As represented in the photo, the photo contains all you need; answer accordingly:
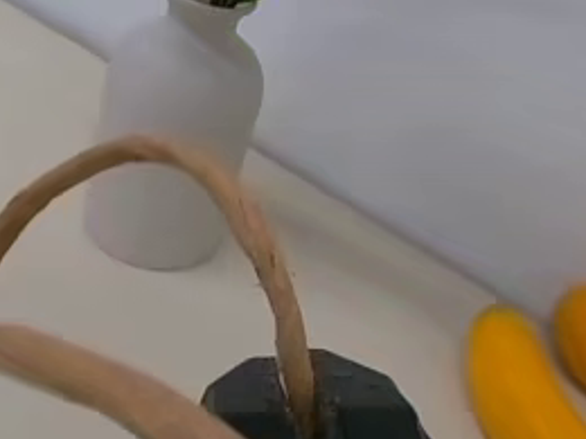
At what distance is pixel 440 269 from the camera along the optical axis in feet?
1.828

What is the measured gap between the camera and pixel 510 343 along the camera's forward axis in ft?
1.507

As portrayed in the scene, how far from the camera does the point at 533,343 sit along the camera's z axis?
466 millimetres

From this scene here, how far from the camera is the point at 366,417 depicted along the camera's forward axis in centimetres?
7.5

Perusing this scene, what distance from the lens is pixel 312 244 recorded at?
53.5cm

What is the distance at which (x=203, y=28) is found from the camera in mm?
409

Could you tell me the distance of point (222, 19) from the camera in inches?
15.97

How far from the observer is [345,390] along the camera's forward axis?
3.10 inches

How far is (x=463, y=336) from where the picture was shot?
505 mm
